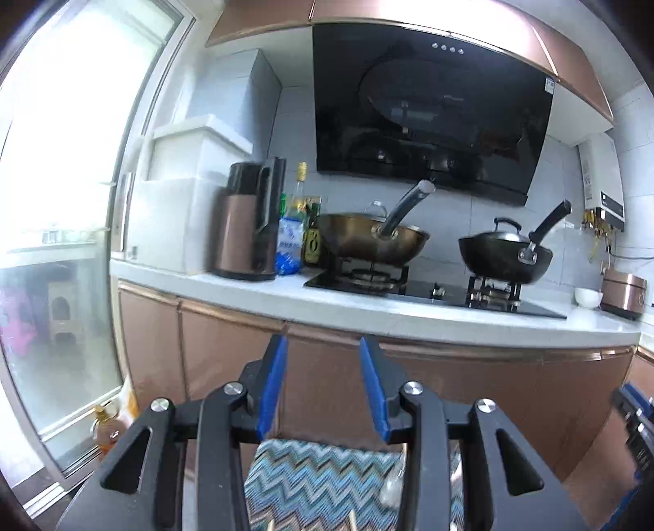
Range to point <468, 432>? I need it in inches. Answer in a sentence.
In this image, the depth of point <468, 432> is roughly 2.4 in.

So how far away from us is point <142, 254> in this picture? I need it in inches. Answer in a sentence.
Looking through the camera, point <142, 254> is about 20.1 in away.

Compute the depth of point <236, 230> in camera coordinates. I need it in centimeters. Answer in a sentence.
The distance from the camera to point <236, 230> is 50.6 cm.

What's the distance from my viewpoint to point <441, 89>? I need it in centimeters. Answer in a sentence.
Point <441, 89> has a depth from the camera of 54.9 cm.

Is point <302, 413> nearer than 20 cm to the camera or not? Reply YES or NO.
NO

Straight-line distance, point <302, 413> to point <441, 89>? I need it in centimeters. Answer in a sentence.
The direct distance between point <302, 413> and point <441, 89> works out to 95.8 cm.

